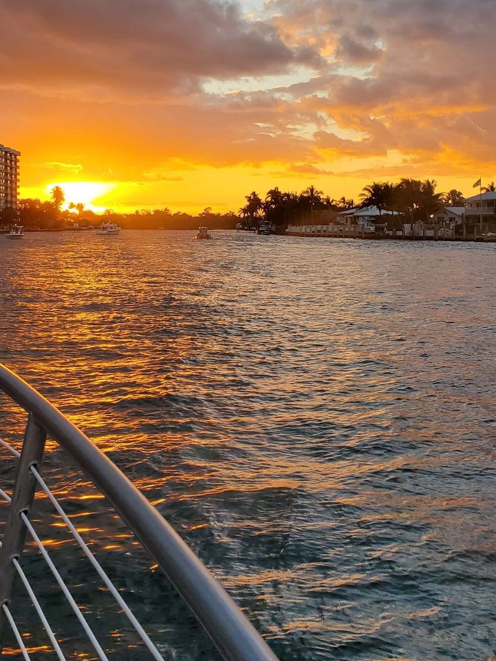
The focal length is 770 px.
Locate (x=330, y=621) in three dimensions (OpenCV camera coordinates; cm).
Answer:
(57, 201, 559)

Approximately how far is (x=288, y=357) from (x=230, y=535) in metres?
9.72

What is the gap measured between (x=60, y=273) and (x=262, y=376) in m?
36.9

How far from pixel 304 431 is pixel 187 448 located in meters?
1.72

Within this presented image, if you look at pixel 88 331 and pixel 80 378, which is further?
pixel 88 331

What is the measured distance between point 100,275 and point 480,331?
1194 inches

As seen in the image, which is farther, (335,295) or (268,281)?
(268,281)

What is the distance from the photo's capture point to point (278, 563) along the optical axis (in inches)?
254

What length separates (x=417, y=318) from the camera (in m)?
24.0

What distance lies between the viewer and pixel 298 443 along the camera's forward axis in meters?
9.98

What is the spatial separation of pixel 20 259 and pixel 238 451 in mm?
64105

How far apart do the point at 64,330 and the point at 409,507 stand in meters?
15.2

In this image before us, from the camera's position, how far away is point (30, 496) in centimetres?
171

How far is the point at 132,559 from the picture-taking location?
21.2ft

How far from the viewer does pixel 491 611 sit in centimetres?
580

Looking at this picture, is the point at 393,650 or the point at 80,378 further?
the point at 80,378

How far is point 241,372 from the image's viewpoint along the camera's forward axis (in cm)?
1507

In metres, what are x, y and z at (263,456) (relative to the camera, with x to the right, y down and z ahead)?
(0.18, 1.49, 9.36)

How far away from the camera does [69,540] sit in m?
6.79

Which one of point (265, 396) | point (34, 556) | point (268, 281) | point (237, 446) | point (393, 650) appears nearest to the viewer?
point (393, 650)

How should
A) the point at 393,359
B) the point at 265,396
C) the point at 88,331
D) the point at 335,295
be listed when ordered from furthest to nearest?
1. the point at 335,295
2. the point at 88,331
3. the point at 393,359
4. the point at 265,396

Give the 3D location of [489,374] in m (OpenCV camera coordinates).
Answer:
(4.58, 0.81, 14.97)

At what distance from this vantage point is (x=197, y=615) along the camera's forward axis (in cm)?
96
